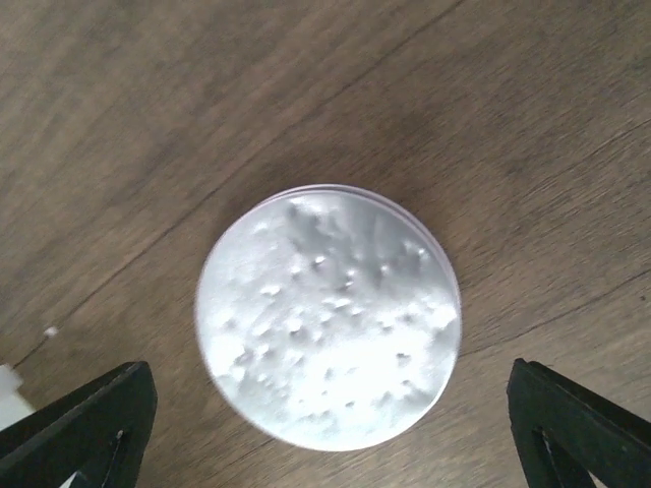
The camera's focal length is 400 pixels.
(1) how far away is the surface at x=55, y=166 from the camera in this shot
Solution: Roughly 14.4cm from the viewpoint.
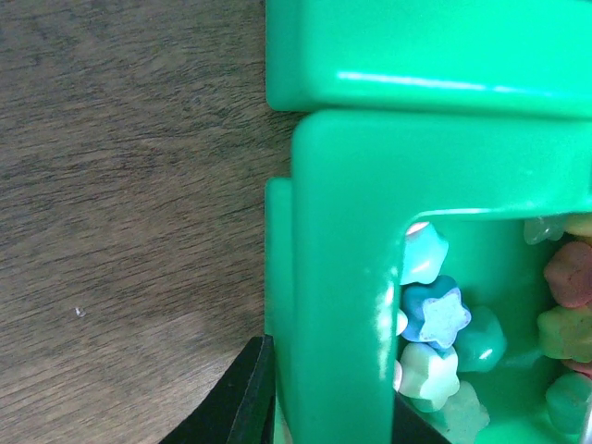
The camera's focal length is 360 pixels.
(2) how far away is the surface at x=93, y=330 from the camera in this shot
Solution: Roughly 10.2cm from the viewpoint.
